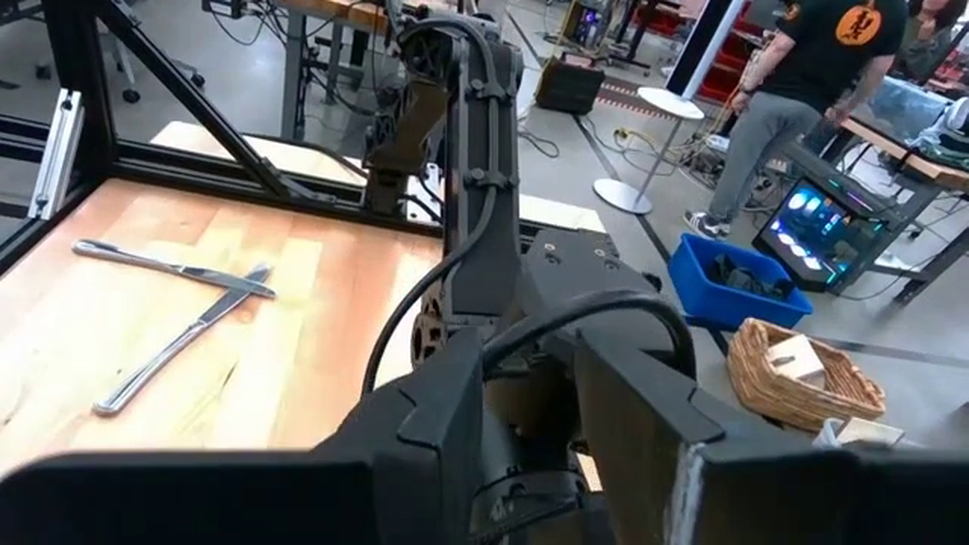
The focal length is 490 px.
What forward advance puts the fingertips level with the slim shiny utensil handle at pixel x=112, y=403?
Around 242mm forward.
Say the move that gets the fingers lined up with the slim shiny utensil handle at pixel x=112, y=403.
316mm left and 190mm down in the gripper frame.
